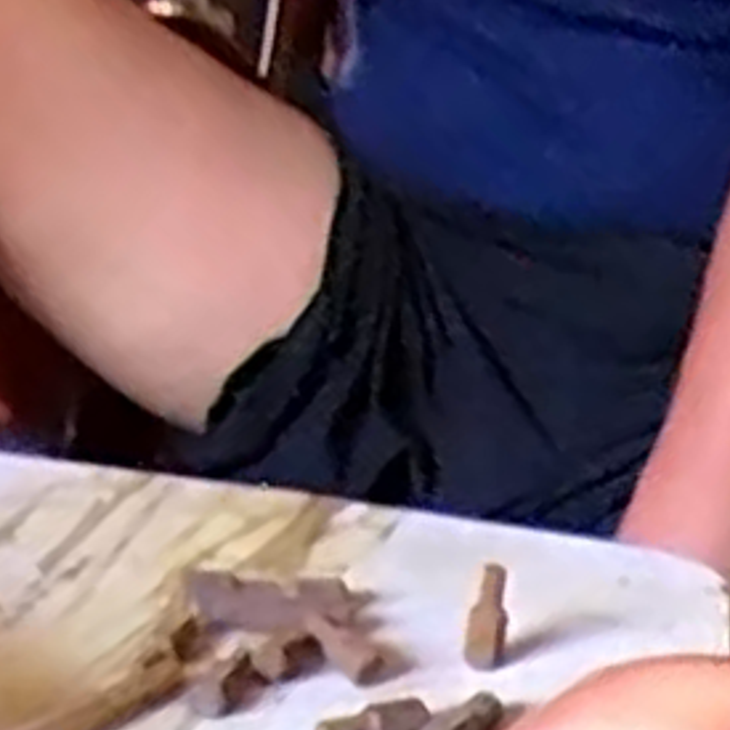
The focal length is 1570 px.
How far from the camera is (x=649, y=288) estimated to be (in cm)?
78.9

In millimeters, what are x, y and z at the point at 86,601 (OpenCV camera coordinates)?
(-84, 71, 468)

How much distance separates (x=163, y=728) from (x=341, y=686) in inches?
2.14

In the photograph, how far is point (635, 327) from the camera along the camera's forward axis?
0.793 metres

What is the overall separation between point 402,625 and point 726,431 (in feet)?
0.913

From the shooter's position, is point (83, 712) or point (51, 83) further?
point (51, 83)

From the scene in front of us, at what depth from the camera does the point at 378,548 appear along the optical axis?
1.727 ft

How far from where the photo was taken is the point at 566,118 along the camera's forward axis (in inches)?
31.29

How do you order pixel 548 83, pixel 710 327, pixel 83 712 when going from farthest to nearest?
pixel 548 83 > pixel 710 327 > pixel 83 712

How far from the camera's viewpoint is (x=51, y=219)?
794 millimetres

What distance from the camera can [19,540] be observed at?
1.658 feet

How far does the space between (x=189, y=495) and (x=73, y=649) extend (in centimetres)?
12.2

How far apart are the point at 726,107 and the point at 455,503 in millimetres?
234

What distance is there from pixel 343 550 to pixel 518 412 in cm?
30.7

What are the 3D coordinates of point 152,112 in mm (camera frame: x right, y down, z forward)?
(-111, -132, 825)

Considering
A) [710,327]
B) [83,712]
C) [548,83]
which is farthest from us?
[548,83]

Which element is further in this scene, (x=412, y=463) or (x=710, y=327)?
(x=412, y=463)

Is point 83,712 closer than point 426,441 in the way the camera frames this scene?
Yes

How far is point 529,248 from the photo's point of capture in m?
0.809

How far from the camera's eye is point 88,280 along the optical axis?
0.807m

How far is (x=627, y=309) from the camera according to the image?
0.792 m

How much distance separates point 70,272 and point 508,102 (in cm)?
23.9

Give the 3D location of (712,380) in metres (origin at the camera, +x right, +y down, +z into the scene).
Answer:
(0.154, 0.008, 0.711)
